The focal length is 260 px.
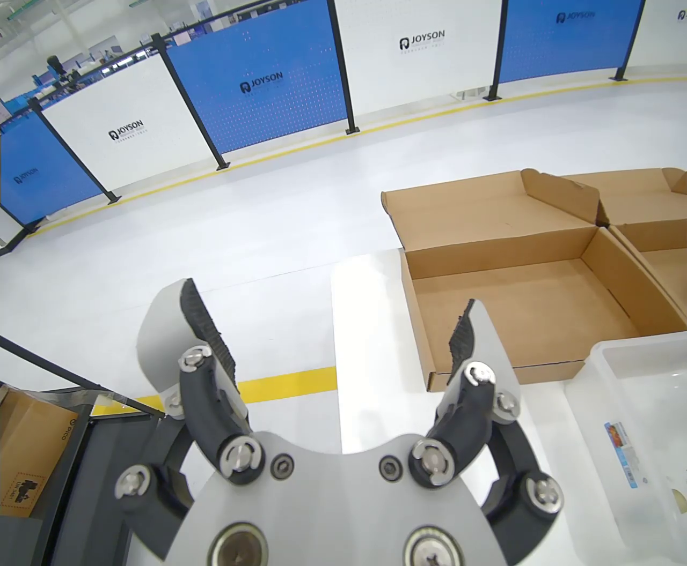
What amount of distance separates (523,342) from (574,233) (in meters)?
0.21

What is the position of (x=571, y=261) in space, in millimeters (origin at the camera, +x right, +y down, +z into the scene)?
(417, -48, 428)

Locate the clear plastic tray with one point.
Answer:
[632, 374]

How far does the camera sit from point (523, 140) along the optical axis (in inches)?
70.43

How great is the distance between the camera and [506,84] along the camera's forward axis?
2.33 m

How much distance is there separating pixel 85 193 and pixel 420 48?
3.73 meters

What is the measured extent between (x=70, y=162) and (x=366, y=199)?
10.291ft

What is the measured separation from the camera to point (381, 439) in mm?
314

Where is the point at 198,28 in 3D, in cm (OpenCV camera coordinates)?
(-106.8, -207.2, 187.5)

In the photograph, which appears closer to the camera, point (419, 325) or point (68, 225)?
point (419, 325)

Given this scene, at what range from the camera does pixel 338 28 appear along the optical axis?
1902 mm

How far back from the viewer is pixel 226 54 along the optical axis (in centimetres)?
197.2

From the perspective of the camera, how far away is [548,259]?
1.401 ft

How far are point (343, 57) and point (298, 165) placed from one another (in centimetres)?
94.4

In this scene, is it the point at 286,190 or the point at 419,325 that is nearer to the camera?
the point at 419,325

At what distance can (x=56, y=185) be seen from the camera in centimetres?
261.9

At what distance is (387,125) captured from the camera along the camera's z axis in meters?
2.42

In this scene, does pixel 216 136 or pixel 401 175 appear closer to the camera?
pixel 401 175
